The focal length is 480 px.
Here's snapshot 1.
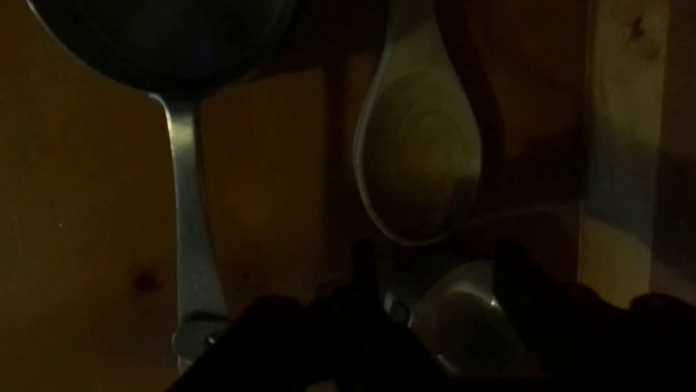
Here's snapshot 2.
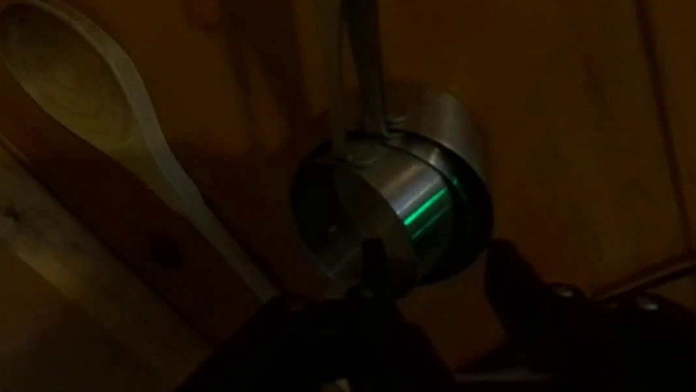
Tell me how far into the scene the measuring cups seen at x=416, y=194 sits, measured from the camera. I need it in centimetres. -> 17.5
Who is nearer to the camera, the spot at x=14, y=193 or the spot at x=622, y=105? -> spot at x=622, y=105
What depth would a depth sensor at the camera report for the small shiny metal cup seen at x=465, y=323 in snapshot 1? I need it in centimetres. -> 21.5
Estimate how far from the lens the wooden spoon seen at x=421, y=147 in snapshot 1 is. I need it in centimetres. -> 20.3
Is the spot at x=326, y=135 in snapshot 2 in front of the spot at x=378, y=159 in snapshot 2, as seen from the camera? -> No
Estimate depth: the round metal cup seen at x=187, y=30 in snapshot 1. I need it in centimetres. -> 15.0
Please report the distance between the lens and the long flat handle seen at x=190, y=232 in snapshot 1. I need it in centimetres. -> 14.7
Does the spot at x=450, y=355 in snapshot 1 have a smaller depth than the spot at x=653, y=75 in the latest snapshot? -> No
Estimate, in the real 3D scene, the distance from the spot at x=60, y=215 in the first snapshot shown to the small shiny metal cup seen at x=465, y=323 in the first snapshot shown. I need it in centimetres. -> 17.7
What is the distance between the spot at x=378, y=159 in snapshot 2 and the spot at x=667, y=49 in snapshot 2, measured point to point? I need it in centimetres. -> 10.9
